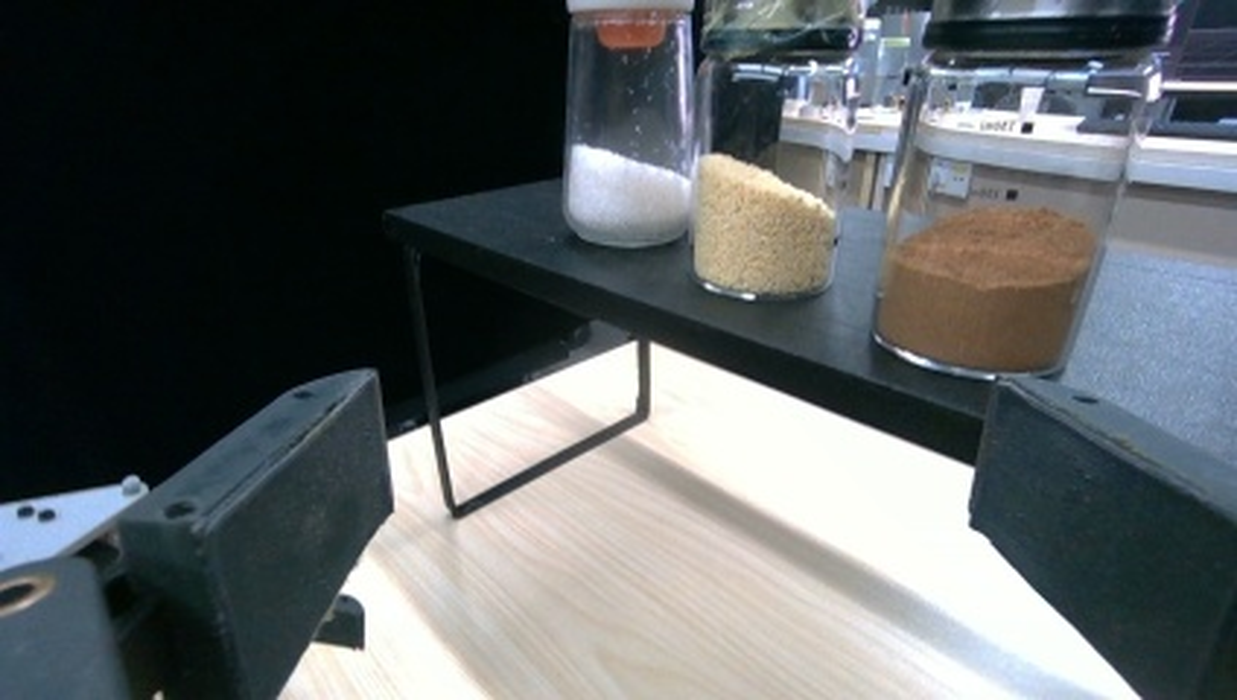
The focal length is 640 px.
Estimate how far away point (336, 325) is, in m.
0.925
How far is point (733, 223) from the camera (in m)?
0.233
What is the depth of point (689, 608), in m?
0.382
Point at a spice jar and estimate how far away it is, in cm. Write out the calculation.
Position in the image: (774, 80)
Endpoints: (697, 144), (849, 152)
Apparent size = √((849 - 697)² + (152 - 144)²) = 152 px
Physical size ≈ 5.4 cm
Distance from the camera = focal length · physical size / apparent size = 640 · 5.4 / 152 = 22.7 cm
